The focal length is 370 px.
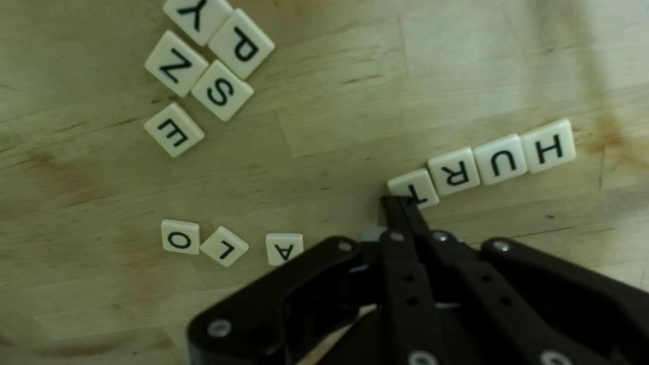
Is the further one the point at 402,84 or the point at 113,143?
the point at 113,143

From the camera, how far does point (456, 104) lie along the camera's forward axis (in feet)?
0.490

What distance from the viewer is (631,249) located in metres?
0.180

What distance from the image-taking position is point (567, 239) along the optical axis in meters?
0.179

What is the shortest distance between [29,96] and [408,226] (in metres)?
0.168

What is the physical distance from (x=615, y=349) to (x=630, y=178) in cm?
10.2

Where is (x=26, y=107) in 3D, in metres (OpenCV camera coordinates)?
(-0.131, -0.033, 0.163)

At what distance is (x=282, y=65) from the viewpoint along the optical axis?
0.146 m

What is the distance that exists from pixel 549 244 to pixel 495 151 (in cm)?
6.3

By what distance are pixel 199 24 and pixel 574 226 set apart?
185 mm

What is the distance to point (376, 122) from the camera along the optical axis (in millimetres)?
155

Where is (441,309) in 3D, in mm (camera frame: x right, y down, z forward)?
(29, 32, 95)

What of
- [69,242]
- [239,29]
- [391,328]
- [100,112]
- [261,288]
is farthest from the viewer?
[69,242]

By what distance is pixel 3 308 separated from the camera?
0.771 ft

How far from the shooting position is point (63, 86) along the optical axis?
157mm

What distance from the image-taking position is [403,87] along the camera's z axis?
0.147 meters

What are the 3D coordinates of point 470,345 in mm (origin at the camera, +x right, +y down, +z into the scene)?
(32, 36, 83)

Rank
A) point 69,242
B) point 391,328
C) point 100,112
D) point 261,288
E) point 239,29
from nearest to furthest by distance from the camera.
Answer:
point 391,328, point 261,288, point 239,29, point 100,112, point 69,242

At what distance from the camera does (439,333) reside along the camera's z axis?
7.5 cm

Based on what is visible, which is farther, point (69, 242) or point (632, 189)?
point (69, 242)

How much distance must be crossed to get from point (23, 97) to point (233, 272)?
0.125m

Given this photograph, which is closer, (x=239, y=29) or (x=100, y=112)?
(x=239, y=29)

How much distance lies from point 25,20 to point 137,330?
182mm
